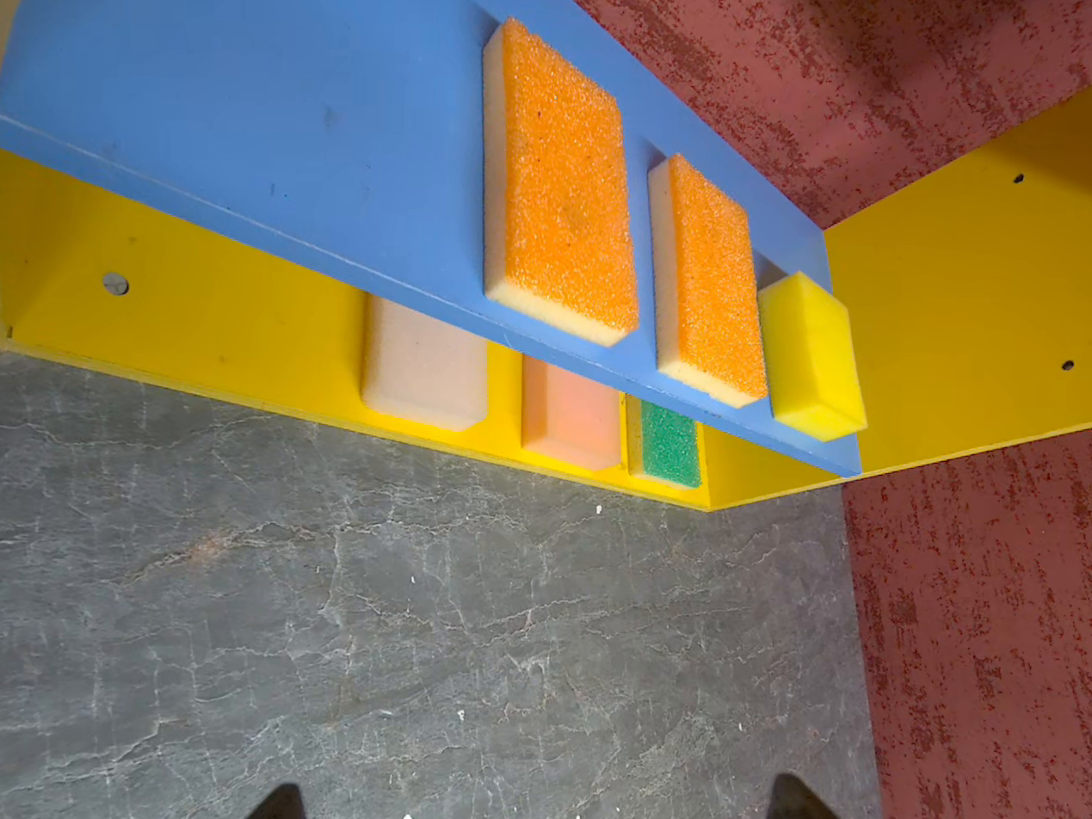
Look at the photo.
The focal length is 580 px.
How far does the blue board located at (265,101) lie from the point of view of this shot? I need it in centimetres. I'd say 18.6 cm.
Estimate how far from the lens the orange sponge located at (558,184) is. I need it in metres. Depth: 0.240 m.
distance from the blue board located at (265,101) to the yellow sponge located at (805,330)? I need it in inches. 12.0 in
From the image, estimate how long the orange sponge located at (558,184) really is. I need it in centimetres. close to 11.8 cm
